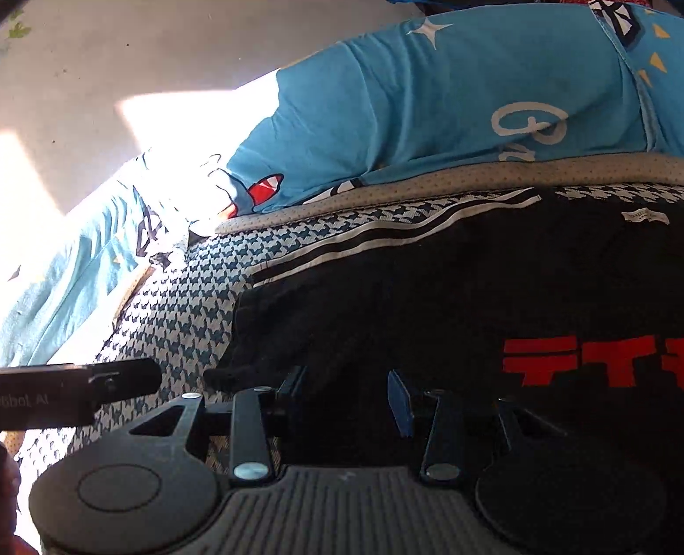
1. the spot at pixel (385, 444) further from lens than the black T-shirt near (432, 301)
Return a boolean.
false
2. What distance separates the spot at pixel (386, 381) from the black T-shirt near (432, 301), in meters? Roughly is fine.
~0.06 m
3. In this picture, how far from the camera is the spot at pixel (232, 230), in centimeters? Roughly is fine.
Depth: 40 cm.
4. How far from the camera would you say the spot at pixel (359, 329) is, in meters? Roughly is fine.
It's about 0.20 m away.
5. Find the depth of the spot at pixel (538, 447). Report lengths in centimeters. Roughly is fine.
Roughly 5 cm from the viewpoint.
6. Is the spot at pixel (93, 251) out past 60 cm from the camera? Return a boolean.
false
